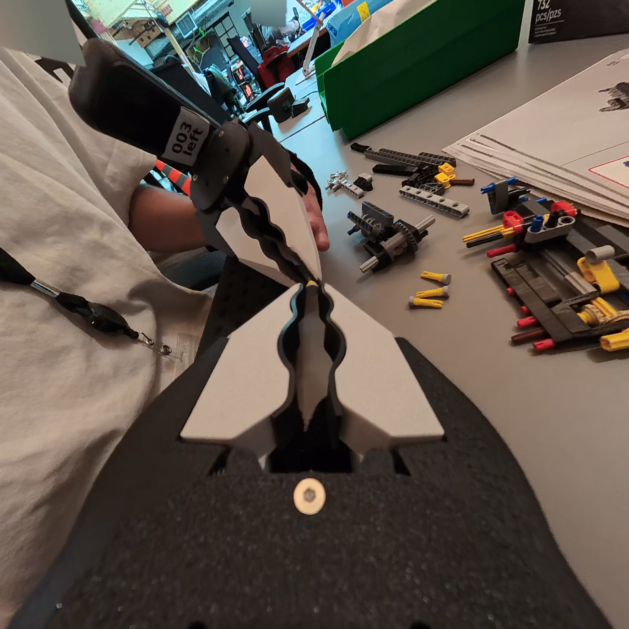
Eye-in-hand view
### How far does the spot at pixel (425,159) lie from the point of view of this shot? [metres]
Approximately 0.301 m.

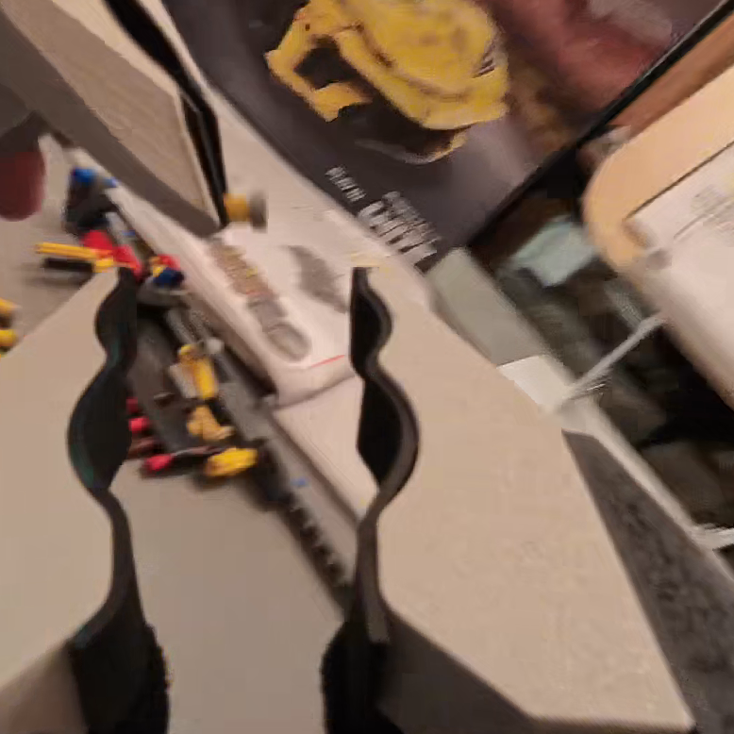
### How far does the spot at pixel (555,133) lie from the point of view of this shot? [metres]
Approximately 0.505 m.

